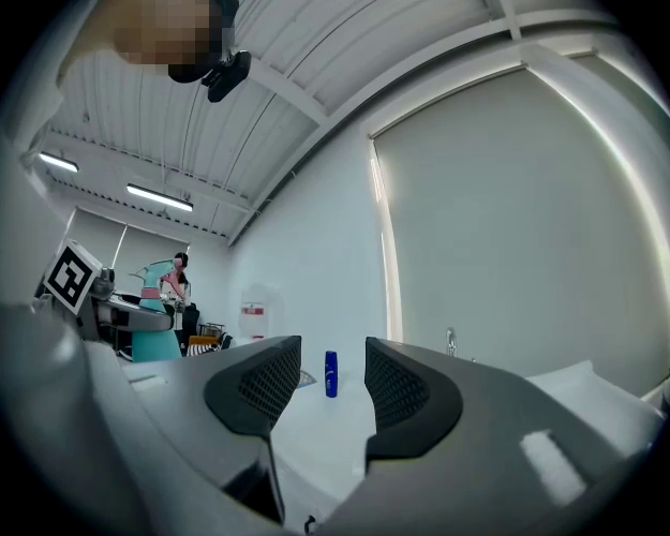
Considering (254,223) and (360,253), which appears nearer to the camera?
(360,253)

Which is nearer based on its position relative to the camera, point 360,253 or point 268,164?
point 360,253

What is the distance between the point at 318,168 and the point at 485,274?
1521 mm

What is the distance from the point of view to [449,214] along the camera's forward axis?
0.684m

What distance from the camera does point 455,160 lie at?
26.76 inches

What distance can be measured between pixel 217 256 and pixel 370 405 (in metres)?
4.241

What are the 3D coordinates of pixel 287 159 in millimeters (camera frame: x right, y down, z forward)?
(-532, -1222, 1569)

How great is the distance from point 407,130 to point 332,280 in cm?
123.4

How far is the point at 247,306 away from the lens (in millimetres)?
1255

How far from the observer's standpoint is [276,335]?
4.129 feet

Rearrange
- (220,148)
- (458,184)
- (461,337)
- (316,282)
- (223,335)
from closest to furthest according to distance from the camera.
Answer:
(461,337), (458,184), (316,282), (220,148), (223,335)

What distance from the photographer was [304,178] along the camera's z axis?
61.35 inches

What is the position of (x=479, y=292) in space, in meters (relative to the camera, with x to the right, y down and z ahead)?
(0.605, 0.107, 0.544)

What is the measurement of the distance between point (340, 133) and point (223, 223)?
302.0 centimetres

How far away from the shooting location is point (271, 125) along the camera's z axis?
125.7cm

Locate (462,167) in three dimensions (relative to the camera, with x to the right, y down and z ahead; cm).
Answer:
(69.1, -53.5, 64.9)

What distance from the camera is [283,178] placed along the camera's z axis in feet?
6.218

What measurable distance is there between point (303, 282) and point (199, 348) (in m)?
2.371

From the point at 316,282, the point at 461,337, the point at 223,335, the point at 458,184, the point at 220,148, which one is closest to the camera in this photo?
the point at 461,337

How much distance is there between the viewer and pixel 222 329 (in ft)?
8.975

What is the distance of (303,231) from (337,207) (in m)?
0.377

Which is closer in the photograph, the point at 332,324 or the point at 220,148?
the point at 332,324

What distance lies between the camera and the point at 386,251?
78.7 centimetres
